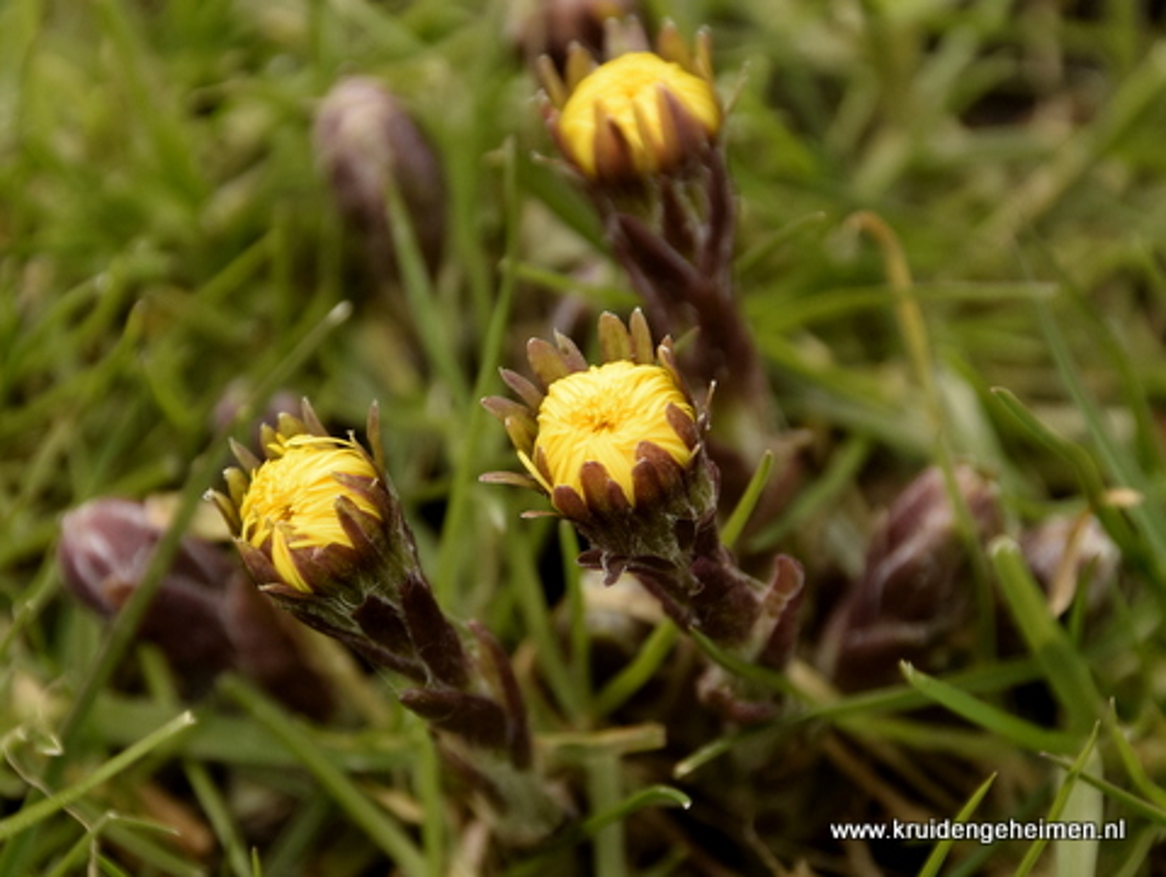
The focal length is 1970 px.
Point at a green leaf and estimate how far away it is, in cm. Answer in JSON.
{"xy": [1045, 637], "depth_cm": 14.4}
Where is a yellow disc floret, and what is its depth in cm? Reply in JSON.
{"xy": [632, 108], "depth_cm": 14.2}
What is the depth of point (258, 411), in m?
0.168
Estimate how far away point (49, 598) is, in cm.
17.6
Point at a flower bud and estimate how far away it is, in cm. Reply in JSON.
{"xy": [608, 431], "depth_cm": 12.4}
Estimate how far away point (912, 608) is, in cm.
15.6
